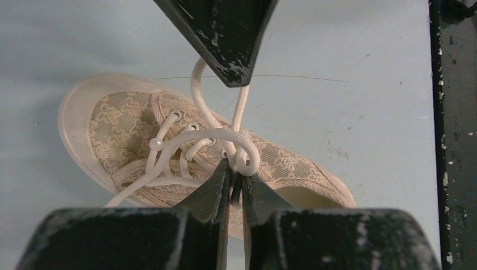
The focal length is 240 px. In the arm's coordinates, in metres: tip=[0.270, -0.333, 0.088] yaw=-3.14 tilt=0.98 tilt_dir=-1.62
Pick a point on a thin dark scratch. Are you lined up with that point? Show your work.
Thin dark scratch: at (283, 76)
Going straight down, the gripper lands at: (236, 164)
Gap right in the picture ≈ 0.052 m
Gap up in the picture ≈ 0.085 m
Picture right, in the arm's axes = (cos(yaw), sin(yaw)) = (cos(-3.14), sin(-3.14)) = (-1.000, -0.002)
Picture up, in the arm's axes = (-sin(yaw), cos(yaw)) = (0.002, -1.000)
Move = gap right · picture right + gap up · picture up = 0.052 · (-1.000, -0.002) + 0.085 · (0.002, -1.000) = (-0.052, -0.085) m
New position = tip + move = (0.270, -0.333) + (-0.052, -0.085) = (0.218, -0.418) m
Distance to move = √((-0.052)² + (-0.085)²) = 0.100 m
Lined up (within 0.02 m)? 0.100 ≥ 0.02, so no
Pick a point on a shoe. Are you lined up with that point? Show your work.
Shoe: at (116, 108)
Going straight down, the gripper lands at: (236, 164)
Gap right in the picture ≈ -0.087 m
Gap up in the picture ≈ 0.040 m
Picture right, in the arm's axes = (cos(yaw), sin(yaw)) = (cos(-3.14), sin(-3.14)) = (-1.000, -0.002)
Picture up, in the arm's axes = (-sin(yaw), cos(yaw)) = (0.002, -1.000)
Move = gap right · picture right + gap up · picture up = -0.087 · (-1.000, -0.002) + 0.040 · (0.002, -1.000) = (0.087, -0.040) m
New position = tip + move = (0.270, -0.333) + (0.087, -0.040) = (0.357, -0.373) m
Distance to move = √(0.087² + (-0.040)²) = 0.096 m
Lined up (within 0.02 m)? 0.096 ≥ 0.02, so no
